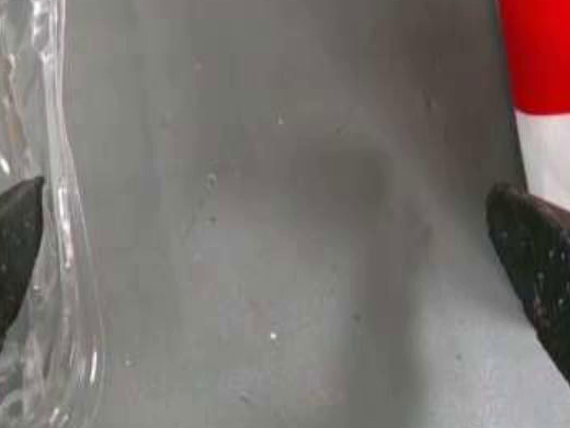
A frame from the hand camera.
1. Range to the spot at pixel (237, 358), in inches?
Around 5.2 inches
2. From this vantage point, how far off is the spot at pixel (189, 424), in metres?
Around 0.127 metres
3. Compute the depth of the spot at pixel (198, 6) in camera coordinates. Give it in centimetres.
Around 15.8 centimetres
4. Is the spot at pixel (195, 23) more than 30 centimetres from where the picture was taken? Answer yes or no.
No
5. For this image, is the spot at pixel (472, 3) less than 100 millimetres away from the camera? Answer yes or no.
No
